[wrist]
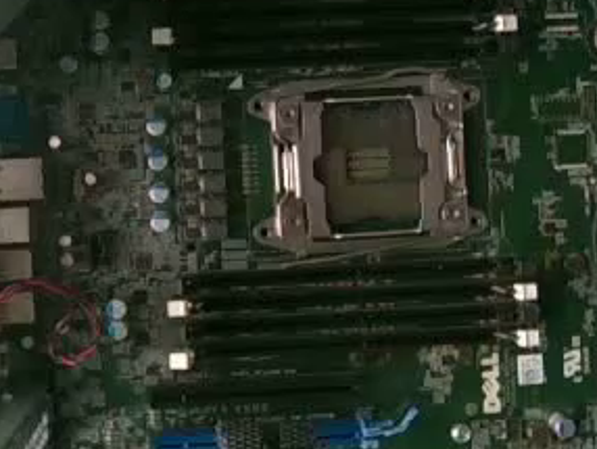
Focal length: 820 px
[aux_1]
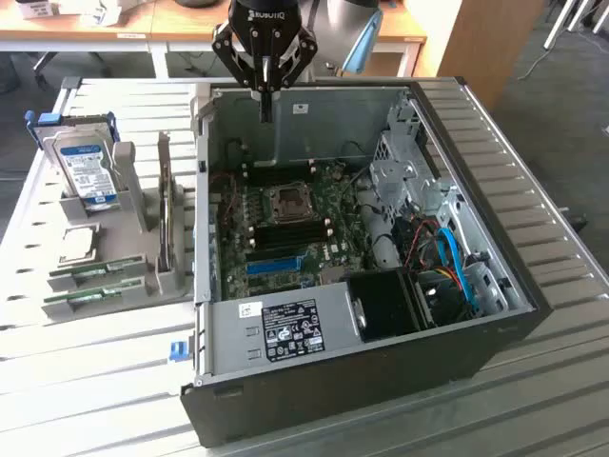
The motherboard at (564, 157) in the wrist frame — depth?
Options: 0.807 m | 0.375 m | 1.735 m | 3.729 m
0.375 m
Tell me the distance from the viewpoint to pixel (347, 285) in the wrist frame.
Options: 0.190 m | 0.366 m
0.366 m
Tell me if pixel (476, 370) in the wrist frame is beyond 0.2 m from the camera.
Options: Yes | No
Yes
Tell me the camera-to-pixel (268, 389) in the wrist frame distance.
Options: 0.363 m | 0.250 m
0.363 m
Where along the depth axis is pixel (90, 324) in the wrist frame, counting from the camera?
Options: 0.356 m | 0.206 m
0.356 m
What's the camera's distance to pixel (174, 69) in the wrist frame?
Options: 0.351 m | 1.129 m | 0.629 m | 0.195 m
0.351 m
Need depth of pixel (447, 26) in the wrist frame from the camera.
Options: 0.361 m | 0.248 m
0.361 m
